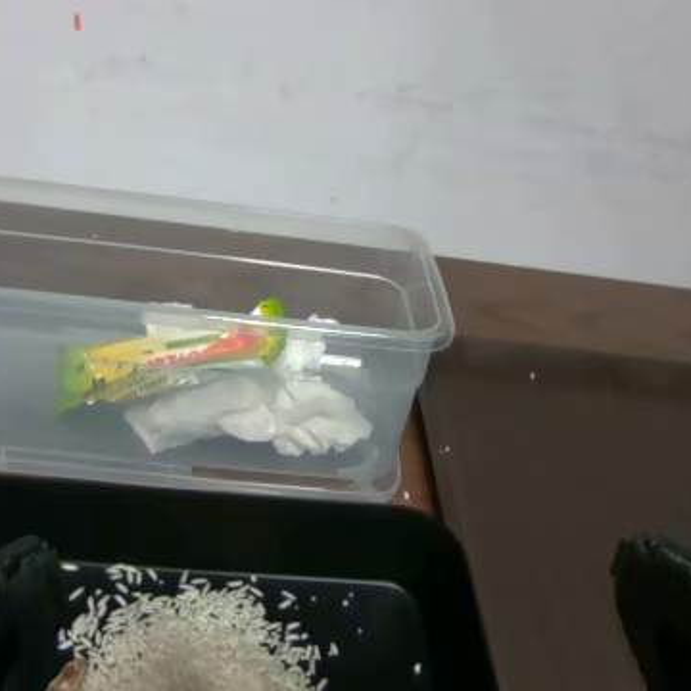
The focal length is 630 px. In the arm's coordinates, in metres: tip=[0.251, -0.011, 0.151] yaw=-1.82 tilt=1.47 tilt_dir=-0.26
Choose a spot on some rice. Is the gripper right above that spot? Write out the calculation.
Rice: pixel (200, 630)
Spot straight below the gripper: below the picture
Offset right in the picture ≈ -0.028 m
Offset up in the picture ≈ 0.089 m
Picture right, in the arm's axes = (cos(yaw), sin(yaw)) = (cos(-1.82), sin(-1.82)) = (-0.247, -0.969)
Picture up, in the arm's axes = (-sin(yaw), cos(yaw)) = (0.969, -0.247)
Move = offset right · picture right + offset up · picture up = -0.028 · (-0.247, -0.969) + 0.089 · (0.969, -0.247) = (0.093, 0.005) m
Target = tip + move = (0.251, -0.011) + (0.093, 0.005) = (0.344, -0.006) m
Distance to move = √(0.093² + 0.005²) = 0.093 m
Lined up (within 0.02 m)? 0.093 ≥ 0.02, so no
